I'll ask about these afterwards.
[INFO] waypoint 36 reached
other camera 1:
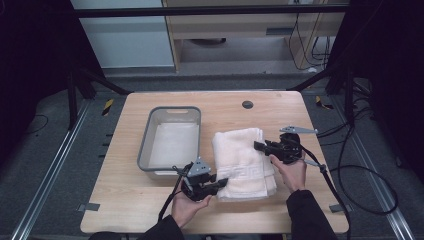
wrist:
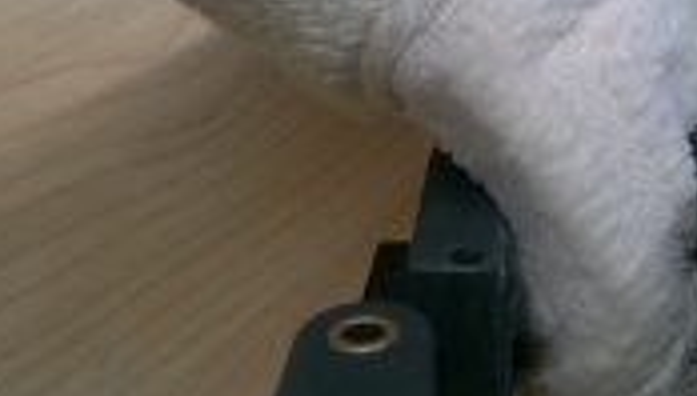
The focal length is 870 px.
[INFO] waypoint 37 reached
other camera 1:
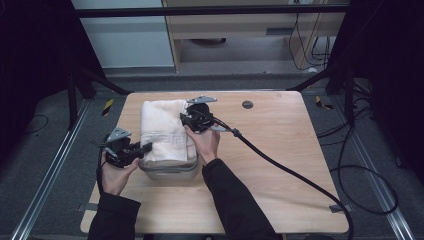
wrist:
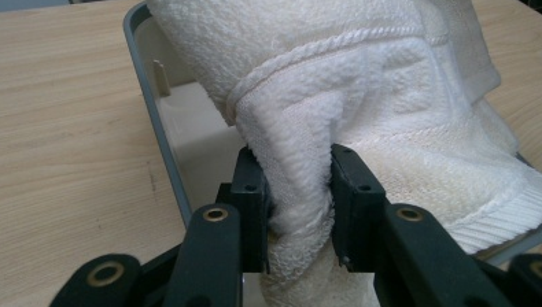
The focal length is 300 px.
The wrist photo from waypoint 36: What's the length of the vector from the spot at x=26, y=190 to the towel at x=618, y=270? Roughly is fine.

16 centimeters

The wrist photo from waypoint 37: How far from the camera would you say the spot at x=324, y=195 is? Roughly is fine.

9 centimeters

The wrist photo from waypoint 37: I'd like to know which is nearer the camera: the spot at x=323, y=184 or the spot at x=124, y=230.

the spot at x=323, y=184

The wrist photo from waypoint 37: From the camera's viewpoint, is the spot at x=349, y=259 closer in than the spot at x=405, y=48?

yep

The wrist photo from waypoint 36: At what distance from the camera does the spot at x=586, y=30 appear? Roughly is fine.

8 centimeters

